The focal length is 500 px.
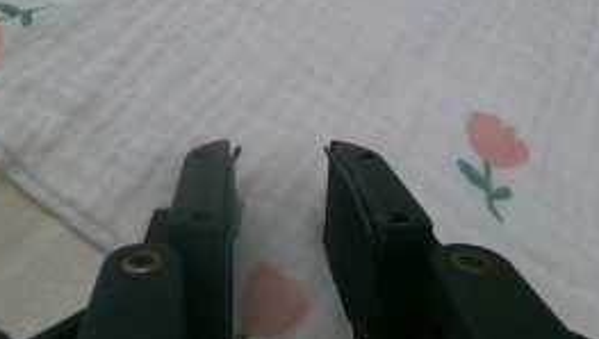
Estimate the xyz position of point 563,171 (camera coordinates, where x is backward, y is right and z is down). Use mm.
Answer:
(-146, 72, 0)

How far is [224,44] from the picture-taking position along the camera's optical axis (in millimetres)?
137

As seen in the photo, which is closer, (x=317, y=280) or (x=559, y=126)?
(x=317, y=280)

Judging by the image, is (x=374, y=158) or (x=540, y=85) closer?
(x=374, y=158)

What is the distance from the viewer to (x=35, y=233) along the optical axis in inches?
4.04

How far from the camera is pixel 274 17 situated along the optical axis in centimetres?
14.6

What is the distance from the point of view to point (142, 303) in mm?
60

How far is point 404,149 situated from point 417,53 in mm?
34

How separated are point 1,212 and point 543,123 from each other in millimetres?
146

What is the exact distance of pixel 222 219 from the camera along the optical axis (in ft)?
0.24

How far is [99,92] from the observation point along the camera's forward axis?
0.397 ft

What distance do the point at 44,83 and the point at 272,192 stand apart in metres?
0.06

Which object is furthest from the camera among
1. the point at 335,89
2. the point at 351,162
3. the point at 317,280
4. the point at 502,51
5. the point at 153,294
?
the point at 502,51

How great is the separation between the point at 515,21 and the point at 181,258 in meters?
0.14

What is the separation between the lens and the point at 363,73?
0.14 metres

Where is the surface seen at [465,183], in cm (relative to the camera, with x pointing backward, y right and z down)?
(-13.6, 4.3, 0.3)

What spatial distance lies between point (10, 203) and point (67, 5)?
2.38 inches

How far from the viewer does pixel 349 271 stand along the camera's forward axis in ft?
0.28

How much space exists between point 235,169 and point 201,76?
2.9 cm

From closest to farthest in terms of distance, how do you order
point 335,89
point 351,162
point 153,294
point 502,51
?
point 153,294, point 351,162, point 335,89, point 502,51

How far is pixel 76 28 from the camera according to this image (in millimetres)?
128

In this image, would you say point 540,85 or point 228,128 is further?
point 540,85

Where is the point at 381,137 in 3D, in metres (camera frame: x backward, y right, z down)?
(-0.136, 0.021, -0.009)
